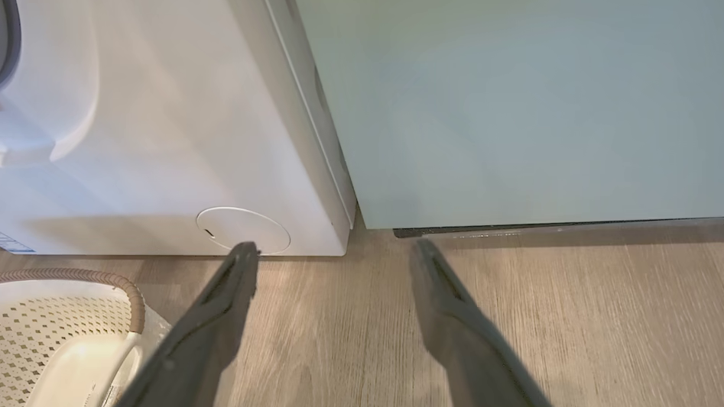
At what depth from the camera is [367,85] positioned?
0.840 feet

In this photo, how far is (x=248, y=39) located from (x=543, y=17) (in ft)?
0.57

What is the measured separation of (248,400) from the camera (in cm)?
41.1

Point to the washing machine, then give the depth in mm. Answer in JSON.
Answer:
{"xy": [163, 106], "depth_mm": 277}

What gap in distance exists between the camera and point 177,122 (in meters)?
0.29

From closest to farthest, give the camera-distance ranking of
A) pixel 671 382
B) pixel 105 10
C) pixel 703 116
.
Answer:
pixel 105 10 < pixel 703 116 < pixel 671 382

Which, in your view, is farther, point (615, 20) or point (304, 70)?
point (304, 70)

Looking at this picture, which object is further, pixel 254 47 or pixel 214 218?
pixel 214 218

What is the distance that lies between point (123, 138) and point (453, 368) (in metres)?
0.34

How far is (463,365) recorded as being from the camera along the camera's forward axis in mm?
71

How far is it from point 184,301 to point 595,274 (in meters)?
0.52

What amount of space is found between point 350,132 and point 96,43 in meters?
0.19

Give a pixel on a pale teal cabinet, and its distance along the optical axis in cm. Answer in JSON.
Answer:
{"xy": [567, 69], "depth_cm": 23.9}

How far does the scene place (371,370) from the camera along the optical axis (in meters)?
0.41

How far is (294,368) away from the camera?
16.71 inches

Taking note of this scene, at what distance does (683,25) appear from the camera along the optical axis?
0.21 metres

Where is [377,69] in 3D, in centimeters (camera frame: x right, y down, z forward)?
(1.0, -8.9, 24.4)

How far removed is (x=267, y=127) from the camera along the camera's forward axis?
0.29 meters

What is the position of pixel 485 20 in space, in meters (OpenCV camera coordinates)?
(0.071, -0.105, 0.215)
